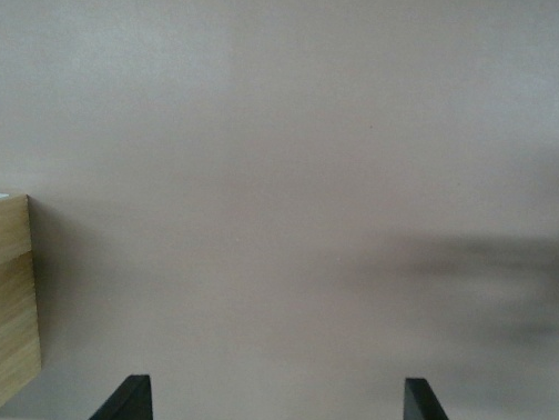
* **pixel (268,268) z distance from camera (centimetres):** 55.9
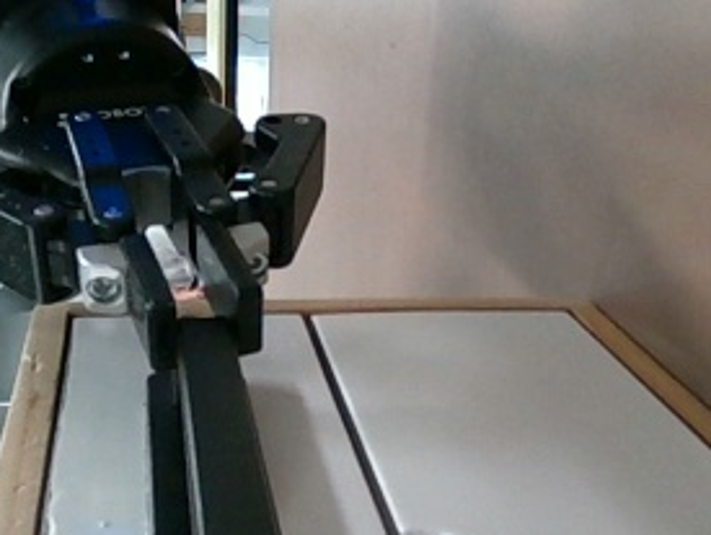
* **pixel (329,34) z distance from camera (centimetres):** 92.2
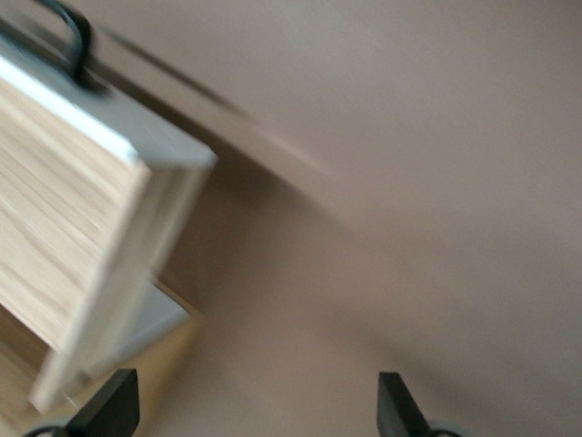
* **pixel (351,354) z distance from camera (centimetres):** 36.1
